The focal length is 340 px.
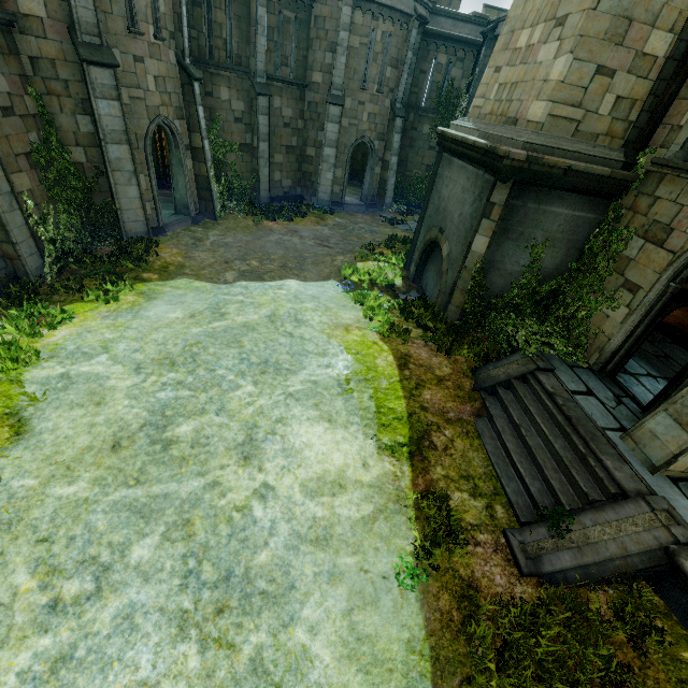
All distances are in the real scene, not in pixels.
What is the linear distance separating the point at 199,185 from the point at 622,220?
15.5 meters

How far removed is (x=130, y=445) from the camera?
5.65m

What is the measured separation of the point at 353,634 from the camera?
14.5ft

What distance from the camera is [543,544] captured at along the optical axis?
5605 millimetres

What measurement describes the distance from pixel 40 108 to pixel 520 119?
43.5ft

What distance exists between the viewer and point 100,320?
28.1 ft

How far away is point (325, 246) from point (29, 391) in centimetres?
1167

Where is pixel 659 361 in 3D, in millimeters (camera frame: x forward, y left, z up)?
(9328, -8556, -481)

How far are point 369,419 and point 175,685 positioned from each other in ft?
15.0

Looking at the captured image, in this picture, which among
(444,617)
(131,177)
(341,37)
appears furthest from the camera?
(341,37)

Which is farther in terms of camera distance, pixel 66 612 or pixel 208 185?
pixel 208 185

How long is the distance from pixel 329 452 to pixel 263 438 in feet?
4.00

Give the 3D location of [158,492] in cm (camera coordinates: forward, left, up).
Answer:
(525, 283, -227)

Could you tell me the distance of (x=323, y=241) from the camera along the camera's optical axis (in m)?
15.9

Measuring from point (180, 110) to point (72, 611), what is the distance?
1578 centimetres

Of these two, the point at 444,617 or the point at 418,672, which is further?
the point at 444,617

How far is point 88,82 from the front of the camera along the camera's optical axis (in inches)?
396

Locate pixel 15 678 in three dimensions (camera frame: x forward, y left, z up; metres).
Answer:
(3.57, 3.40, -3.47)

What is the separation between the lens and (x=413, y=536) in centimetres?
557

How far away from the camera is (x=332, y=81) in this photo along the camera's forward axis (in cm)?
1816

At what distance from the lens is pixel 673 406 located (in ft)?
19.4

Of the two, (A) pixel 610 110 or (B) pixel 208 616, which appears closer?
(B) pixel 208 616

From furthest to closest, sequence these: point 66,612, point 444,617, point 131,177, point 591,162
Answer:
point 131,177, point 591,162, point 444,617, point 66,612
